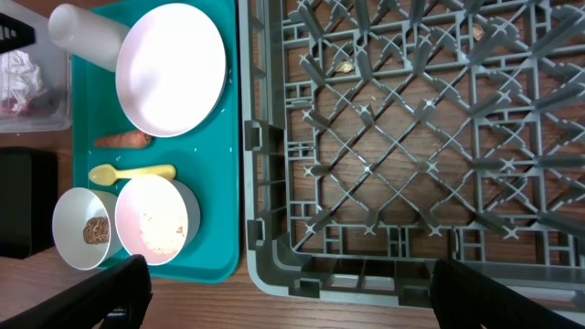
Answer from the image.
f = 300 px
Which side edge, right or left, would the grey dish rack located at x=505, y=58 leave the frame through if it took the longest horizontal path out? Answer: left
For someone facing the lens head-on, which arm, left or right, would have to reach across their body to touch the grey dish rack located at x=505, y=58? Answer: right
